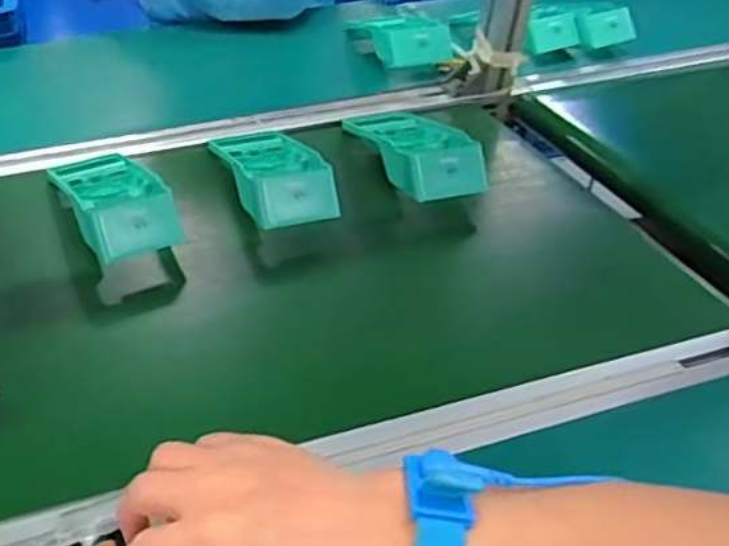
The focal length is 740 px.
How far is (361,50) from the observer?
1.056 meters

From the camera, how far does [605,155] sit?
38.41 inches

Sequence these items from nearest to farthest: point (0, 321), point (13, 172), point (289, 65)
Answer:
point (0, 321)
point (13, 172)
point (289, 65)

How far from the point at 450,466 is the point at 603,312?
1.712 ft

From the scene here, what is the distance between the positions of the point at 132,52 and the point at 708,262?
2.735 feet

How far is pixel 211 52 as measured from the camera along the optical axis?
3.659 ft

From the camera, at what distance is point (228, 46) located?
3.642 ft

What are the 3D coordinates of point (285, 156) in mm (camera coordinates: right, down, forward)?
(-85, -124, 784)

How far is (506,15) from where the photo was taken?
3.047ft

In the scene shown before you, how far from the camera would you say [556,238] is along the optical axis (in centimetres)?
85.0

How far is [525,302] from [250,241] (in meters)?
0.336

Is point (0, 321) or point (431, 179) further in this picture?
point (431, 179)

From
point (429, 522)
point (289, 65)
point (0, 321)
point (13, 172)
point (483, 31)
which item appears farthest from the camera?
point (289, 65)

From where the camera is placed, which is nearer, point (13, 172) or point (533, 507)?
point (533, 507)

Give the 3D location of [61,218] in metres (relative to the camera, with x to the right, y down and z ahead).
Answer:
(-0.294, -0.052, 0.684)

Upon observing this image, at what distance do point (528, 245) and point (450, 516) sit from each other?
1.864 ft

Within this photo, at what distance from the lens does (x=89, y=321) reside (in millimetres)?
583

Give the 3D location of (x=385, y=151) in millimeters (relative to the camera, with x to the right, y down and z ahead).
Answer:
(19, -127, 784)

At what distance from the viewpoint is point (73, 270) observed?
0.616 m

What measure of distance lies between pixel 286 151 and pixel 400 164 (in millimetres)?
122

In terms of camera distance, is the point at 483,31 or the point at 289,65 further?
the point at 289,65

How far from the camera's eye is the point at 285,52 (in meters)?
1.087

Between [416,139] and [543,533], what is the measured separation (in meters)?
0.568
